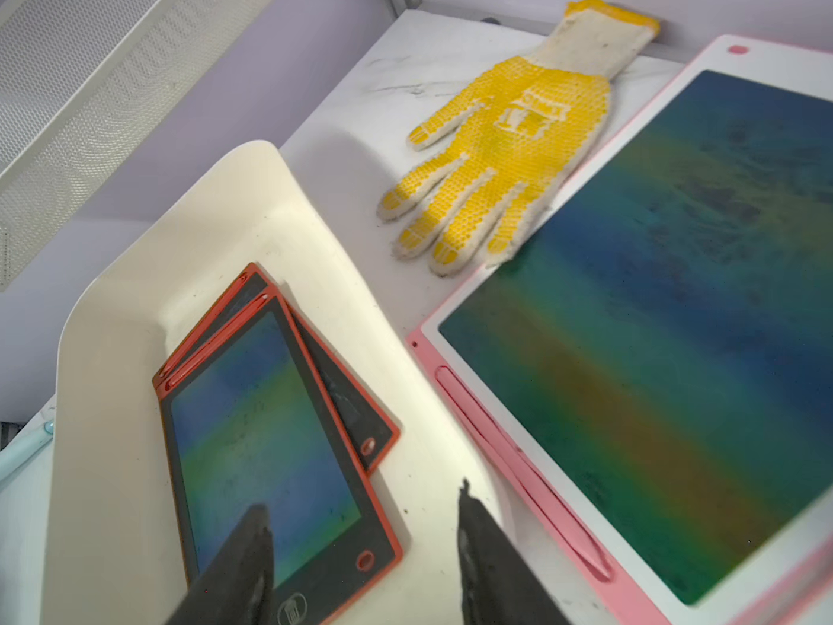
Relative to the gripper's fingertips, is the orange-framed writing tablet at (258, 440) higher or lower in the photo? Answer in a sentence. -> The orange-framed writing tablet at (258, 440) is higher in the photo.
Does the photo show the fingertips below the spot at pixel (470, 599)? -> No.
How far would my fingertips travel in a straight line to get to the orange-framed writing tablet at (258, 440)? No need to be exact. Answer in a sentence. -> The distance separating the orange-framed writing tablet at (258, 440) from the fingertips is 213 mm.
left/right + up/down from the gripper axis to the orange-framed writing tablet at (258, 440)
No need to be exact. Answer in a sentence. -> In the gripper frame, pointing the fingers straight at the orange-framed writing tablet at (258, 440) calls for a shift of 74 mm to the left and 129 mm down.
